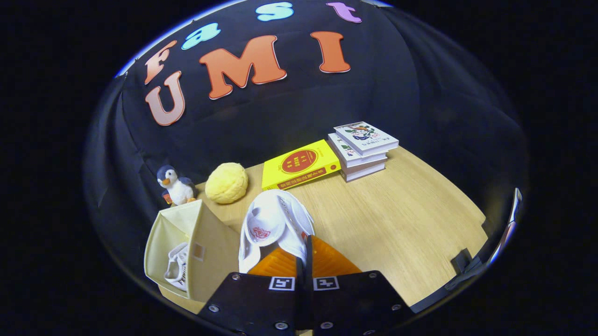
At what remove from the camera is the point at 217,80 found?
1.524ft

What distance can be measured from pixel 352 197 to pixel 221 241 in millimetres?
360

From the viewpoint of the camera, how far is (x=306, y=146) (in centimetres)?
59.0

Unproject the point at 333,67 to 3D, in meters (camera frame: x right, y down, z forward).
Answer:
(0.136, -0.558, 0.524)

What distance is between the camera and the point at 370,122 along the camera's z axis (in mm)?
716

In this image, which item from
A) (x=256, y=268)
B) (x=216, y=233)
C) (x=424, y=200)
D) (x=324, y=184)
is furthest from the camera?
(x=324, y=184)

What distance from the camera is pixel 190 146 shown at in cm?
64.6

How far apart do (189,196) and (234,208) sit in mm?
267

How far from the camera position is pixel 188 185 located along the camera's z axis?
527 mm

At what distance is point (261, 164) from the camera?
0.71 m

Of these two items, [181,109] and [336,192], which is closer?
[336,192]

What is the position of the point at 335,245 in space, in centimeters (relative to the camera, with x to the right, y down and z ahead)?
(6.9, 18.0, 29.7)

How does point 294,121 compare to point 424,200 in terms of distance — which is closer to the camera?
point 424,200

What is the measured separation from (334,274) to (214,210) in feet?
1.78

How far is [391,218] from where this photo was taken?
0.32 metres

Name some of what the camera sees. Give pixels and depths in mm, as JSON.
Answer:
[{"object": "worktop", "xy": [402, 219], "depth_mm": 304}, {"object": "yellow book", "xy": [299, 164], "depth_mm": 510}, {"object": "small penguin toy", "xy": [176, 185], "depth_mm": 476}, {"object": "storage box", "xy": [205, 252], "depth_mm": 191}, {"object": "round yellow plush ball", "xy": [227, 183], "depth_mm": 452}]

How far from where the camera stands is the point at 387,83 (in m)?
0.59
